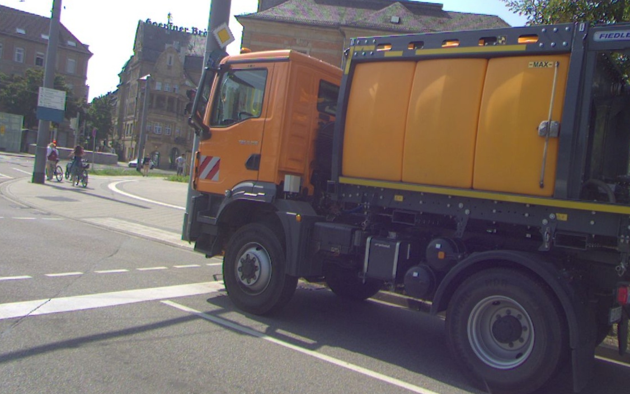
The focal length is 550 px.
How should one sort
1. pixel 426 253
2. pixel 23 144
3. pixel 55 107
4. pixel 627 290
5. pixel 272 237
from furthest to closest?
1. pixel 23 144
2. pixel 55 107
3. pixel 272 237
4. pixel 426 253
5. pixel 627 290

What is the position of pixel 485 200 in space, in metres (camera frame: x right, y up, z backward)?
(1.51, -0.02, -4.75)

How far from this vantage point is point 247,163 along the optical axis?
21.7ft

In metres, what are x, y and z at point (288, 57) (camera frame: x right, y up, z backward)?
(-0.30, 1.55, -6.46)

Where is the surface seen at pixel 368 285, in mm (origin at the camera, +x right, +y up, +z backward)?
(762, -1211, -7796)

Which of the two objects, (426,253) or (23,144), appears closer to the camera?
(426,253)

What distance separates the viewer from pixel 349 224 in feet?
20.8

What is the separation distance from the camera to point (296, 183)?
250 inches

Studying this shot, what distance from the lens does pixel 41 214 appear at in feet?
48.7

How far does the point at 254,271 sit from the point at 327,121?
2.03 metres

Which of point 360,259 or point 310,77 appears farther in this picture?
point 310,77

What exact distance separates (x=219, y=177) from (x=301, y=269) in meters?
1.70

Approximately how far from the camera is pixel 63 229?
12.3 m

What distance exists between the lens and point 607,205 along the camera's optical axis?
4.05m

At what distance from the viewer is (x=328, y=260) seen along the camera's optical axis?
21.2ft

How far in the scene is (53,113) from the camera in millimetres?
24050

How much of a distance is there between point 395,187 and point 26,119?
83.5 m

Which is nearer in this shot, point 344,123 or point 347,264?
point 344,123

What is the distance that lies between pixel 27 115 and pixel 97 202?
225ft

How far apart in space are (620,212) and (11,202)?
16.7 m

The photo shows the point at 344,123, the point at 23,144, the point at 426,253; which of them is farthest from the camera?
the point at 23,144

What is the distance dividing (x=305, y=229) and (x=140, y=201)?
15.5 metres

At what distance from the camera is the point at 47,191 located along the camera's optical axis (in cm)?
2079
